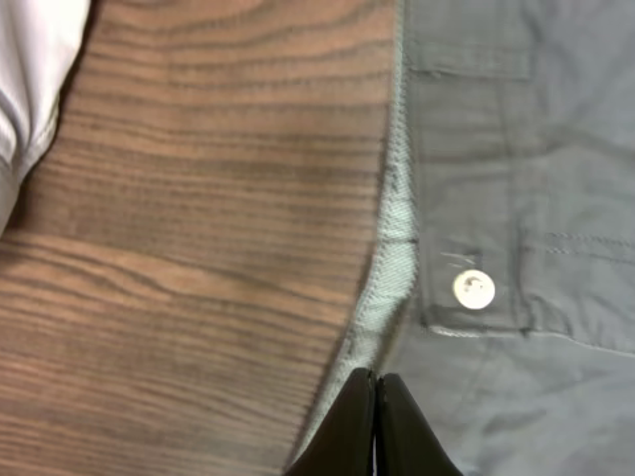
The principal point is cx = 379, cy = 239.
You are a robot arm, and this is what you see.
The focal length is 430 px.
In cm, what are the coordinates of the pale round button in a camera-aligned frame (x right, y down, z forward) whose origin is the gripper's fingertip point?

(4.1, -1.5, 8.6)

